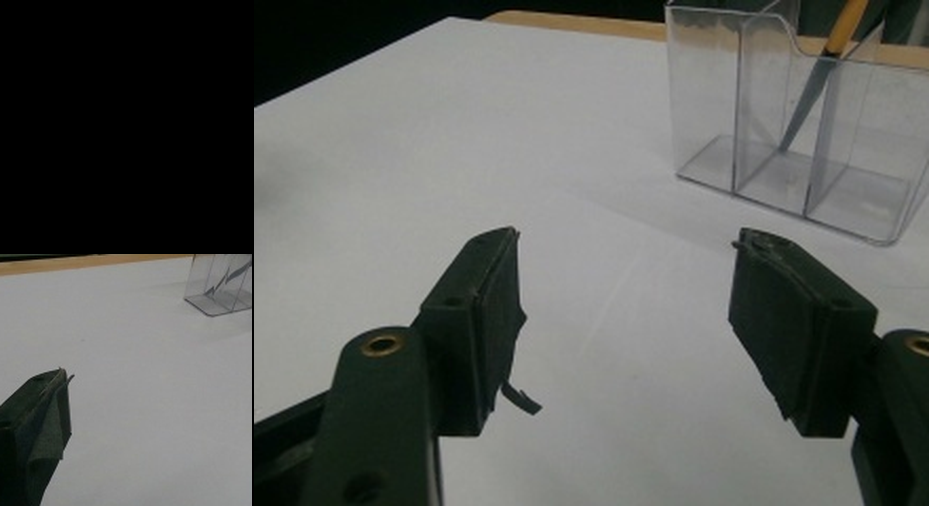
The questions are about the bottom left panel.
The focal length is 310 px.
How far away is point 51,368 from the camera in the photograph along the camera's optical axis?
0.282 meters

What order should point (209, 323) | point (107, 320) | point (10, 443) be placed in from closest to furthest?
point (10, 443) → point (107, 320) → point (209, 323)

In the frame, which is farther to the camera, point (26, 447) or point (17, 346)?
point (17, 346)

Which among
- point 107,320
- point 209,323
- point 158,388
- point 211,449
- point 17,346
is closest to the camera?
point 211,449

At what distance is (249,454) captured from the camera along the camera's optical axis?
0.759ft

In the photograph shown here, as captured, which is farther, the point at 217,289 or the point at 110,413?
the point at 217,289

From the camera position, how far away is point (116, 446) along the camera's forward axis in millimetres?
223

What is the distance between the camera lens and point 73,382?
0.271 metres

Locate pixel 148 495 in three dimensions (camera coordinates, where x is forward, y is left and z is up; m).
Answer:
(0.196, -0.015, -0.074)

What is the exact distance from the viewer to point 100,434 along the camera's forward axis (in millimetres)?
230

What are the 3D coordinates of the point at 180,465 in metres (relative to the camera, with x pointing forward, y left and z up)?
(0.217, -0.039, -0.061)

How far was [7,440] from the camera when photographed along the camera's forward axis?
0.216 ft

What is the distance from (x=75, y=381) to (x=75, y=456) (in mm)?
79

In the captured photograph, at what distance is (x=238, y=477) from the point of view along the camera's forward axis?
21.4 cm

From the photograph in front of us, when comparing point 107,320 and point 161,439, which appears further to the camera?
point 107,320

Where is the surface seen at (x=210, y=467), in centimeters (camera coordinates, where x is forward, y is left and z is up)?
(21.9, -6.1, -6.3)

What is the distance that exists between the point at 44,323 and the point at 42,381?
10.41 inches

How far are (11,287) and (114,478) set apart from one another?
0.298 metres

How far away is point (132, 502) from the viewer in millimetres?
192

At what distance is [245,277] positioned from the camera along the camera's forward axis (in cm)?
38.5

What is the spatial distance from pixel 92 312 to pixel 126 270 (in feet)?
0.538

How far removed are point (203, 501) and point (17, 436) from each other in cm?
16.5

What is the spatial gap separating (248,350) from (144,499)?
0.233 metres
